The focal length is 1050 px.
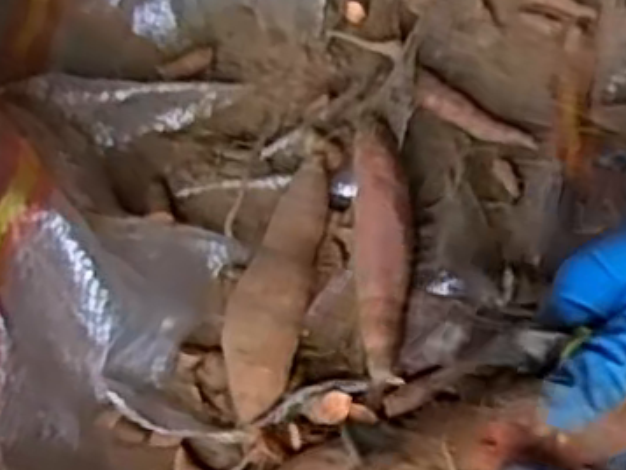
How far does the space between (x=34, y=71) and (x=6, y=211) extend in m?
0.131

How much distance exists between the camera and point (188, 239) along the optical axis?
1.601ft

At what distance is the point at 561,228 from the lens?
0.468 metres

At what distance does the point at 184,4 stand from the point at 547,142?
190 millimetres

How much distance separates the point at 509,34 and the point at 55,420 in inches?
10.86

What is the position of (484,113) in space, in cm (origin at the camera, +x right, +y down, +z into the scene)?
(8.1, -5.7, 49.2)

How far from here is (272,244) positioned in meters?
0.476

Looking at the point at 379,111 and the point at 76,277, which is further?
the point at 379,111

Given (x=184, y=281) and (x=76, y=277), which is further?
(x=184, y=281)

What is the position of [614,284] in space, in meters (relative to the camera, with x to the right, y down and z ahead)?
(0.098, 0.016, 0.331)

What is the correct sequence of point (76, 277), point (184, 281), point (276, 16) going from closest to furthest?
1. point (76, 277)
2. point (184, 281)
3. point (276, 16)

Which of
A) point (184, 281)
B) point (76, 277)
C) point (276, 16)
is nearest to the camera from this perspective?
point (76, 277)

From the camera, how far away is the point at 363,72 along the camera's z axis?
512 millimetres

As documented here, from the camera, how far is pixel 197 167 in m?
0.503

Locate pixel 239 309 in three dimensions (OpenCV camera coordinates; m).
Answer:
(-0.030, 0.032, 0.460)

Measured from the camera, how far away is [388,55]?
0.510 meters

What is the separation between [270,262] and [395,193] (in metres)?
0.062

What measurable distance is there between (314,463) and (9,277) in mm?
140

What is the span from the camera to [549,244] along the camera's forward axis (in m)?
0.468

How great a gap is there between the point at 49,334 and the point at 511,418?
0.224m

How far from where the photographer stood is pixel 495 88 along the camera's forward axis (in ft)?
1.665

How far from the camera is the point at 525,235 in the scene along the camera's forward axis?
18.85 inches

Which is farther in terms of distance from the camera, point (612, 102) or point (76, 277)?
point (612, 102)
